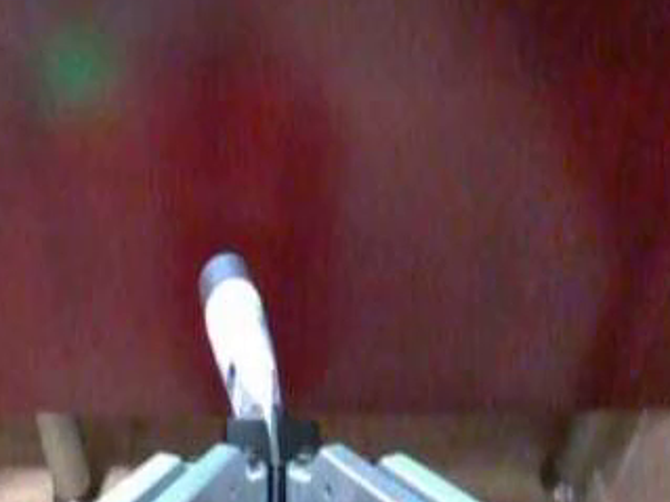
In this image, is the thin white stick seen at (240,335) over 35 cm away from the camera? (yes/no) Answer: no
What's the distance from my viewpoint to the spot at pixel (416,190)? Round it. Answer: about 51 cm
Please compare the spot at pixel (61,469) and the spot at pixel (488,85) and say which is nearer to the camera. Answer: the spot at pixel (488,85)
